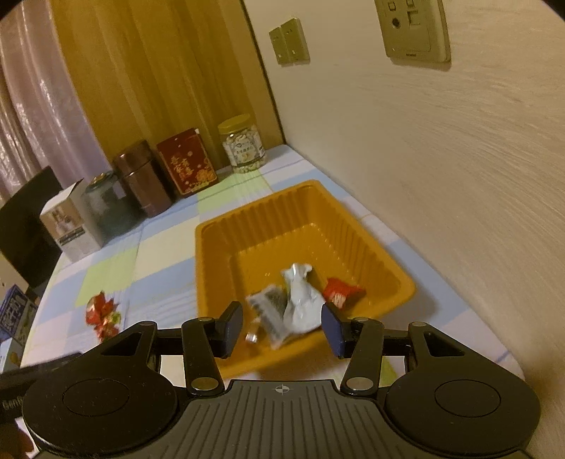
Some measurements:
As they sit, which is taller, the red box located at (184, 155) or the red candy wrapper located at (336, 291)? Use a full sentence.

Of the red box located at (184, 155) and the red candy wrapper located at (336, 291), the red box is taller.

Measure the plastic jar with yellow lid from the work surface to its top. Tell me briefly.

The plastic jar with yellow lid stands 13.3 cm high.

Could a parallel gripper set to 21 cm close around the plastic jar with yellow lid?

yes

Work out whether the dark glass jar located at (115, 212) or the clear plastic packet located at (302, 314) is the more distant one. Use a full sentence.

Seen from the camera, of the dark glass jar located at (115, 212) and the clear plastic packet located at (302, 314) the further one is the dark glass jar.

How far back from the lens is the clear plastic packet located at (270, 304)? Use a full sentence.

The scene depth at the clear plastic packet located at (270, 304) is 30.9 cm.

